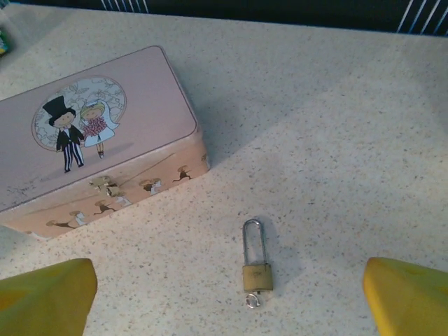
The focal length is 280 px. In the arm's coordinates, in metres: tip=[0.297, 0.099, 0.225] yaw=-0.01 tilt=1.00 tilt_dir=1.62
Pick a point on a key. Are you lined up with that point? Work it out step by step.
Key: pixel (252, 301)
Spot straight below the gripper: (251, 313)
Offset right in the image ~ 0.002 m
Offset up in the image ~ 0.012 m
Image right, in the arm's axes = (cos(yaw), sin(yaw)) = (cos(-0.01), sin(-0.01)) = (1.000, -0.010)
Image up, in the arm's axes = (-sin(yaw), cos(yaw)) = (0.010, 1.000)
Move = offset right * image right + offset up * image up = 0.002 * (1.000, -0.010) + 0.012 * (0.010, 1.000) = (0.002, 0.012) m
Goal = tip + move = (0.297, 0.099) + (0.002, 0.012) = (0.299, 0.111) m
Length of the move = sqrt(0.002**2 + 0.012**2) = 0.012 m
Lined up (within 0.02 m)? 0.012 < 0.02, so yes
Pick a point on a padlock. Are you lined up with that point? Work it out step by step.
Padlock: pixel (257, 269)
Spot straight below the gripper: (251, 313)
Offset right in the image ~ 0.009 m
Offset up in the image ~ 0.040 m
Image right, in the arm's axes = (cos(yaw), sin(yaw)) = (cos(-0.01), sin(-0.01)) = (1.000, -0.010)
Image up, in the arm's axes = (-sin(yaw), cos(yaw)) = (0.010, 1.000)
Move = offset right * image right + offset up * image up = 0.009 * (1.000, -0.010) + 0.040 * (0.010, 1.000) = (0.009, 0.040) m
Goal = tip + move = (0.297, 0.099) + (0.009, 0.040) = (0.306, 0.139) m
Length of the move = sqrt(0.009**2 + 0.040**2) = 0.041 m
Lined up (within 0.02 m)? 0.041 >= 0.02, so no
